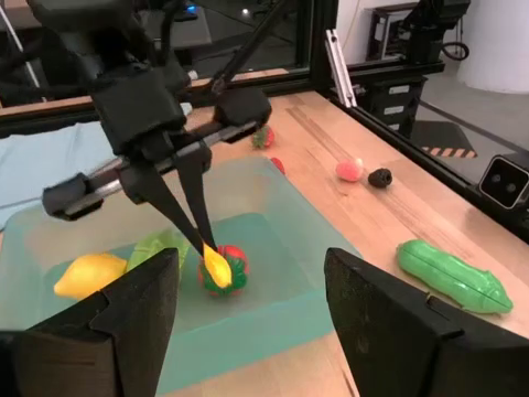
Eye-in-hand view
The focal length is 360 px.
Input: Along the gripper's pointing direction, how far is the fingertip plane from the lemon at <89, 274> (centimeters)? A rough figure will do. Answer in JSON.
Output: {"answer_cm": 16}
